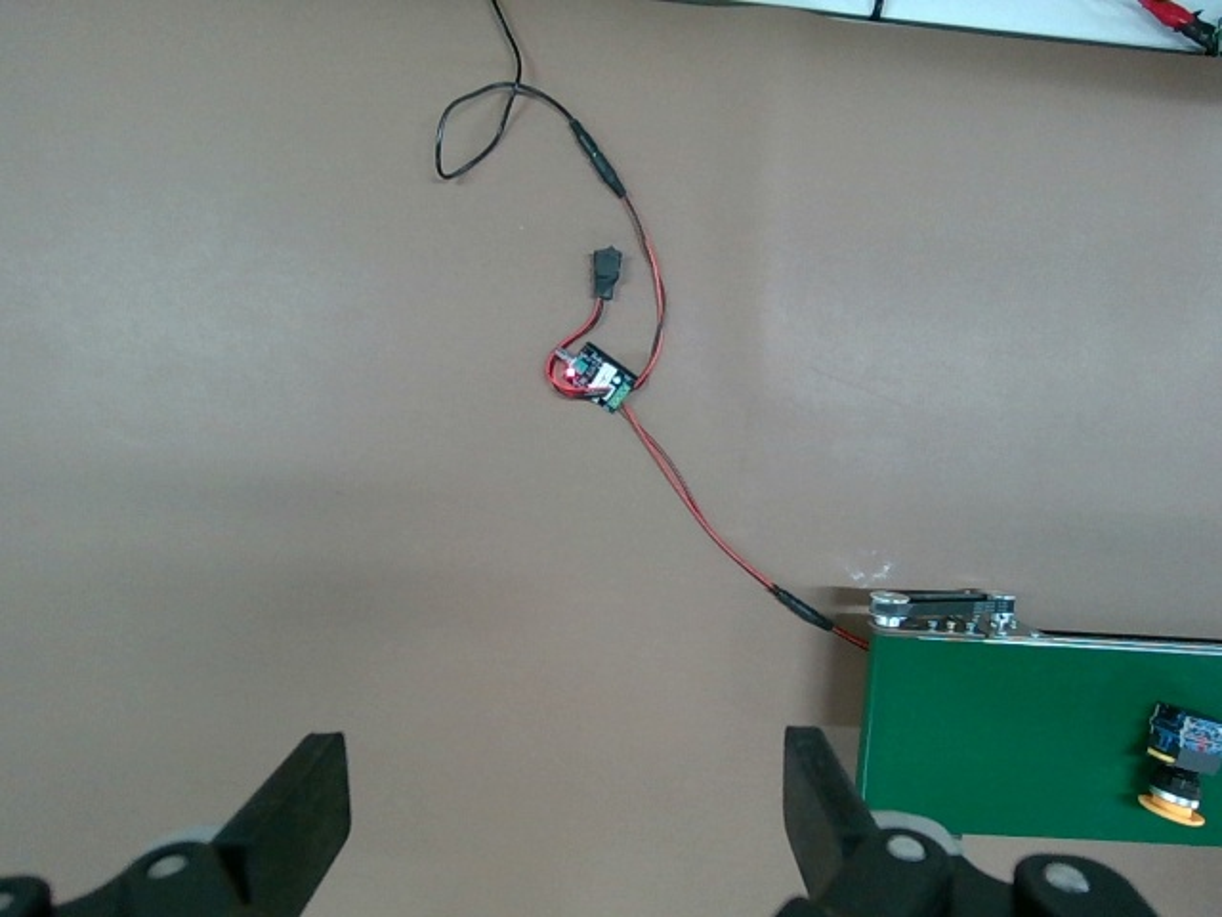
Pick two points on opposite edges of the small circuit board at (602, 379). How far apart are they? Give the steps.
Real span ≈ 4.8 cm
Edge pixels: (574, 360), (625, 396)
Apparent span = sqrt((625 - 574)^2 + (396 - 360)^2) = 62 px
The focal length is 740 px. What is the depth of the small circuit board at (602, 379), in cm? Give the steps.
Depth = focal length * real span / apparent span = 740 * 4.8 / 62 = 57.3 cm
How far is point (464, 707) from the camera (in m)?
0.60
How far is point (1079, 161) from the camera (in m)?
0.58
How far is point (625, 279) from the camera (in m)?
0.58
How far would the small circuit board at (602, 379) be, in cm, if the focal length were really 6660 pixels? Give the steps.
Depth = focal length * real span / apparent span = 6660 * 4.8 / 62 = 515.6 cm
